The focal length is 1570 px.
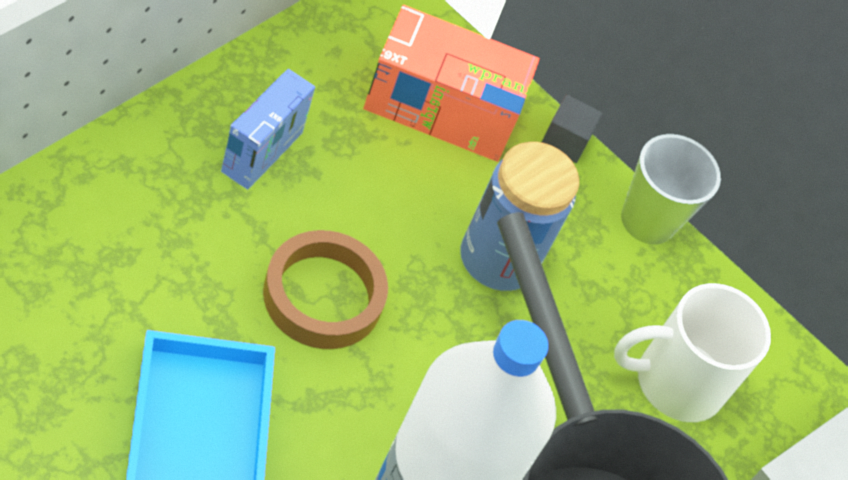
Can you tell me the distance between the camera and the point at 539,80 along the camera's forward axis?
1962mm

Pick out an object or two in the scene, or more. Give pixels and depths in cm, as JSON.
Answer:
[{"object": "bottle", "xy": [478, 412], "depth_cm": 95.8}, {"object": "box", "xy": [267, 129], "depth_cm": 128.5}]

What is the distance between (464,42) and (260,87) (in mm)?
185

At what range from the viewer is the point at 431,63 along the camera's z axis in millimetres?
1359

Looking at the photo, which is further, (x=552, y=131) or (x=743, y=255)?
(x=743, y=255)

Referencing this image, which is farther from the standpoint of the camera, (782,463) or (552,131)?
(552,131)

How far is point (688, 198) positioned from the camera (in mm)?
1392

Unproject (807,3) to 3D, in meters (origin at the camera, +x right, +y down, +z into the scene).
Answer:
(0.392, -0.242, 1.603)

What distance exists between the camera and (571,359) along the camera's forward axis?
1.188 m

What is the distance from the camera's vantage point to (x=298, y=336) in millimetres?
1253

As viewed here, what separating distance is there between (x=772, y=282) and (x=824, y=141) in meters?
0.232

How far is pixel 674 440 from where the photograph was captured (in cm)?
119.2

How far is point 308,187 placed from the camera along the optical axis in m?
1.346

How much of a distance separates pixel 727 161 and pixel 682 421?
57.0 cm

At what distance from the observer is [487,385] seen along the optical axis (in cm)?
95.1

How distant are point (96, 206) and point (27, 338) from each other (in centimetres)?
13.5

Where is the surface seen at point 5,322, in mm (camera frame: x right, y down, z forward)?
(-323, 64, 1209)

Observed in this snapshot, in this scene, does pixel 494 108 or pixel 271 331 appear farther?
pixel 494 108
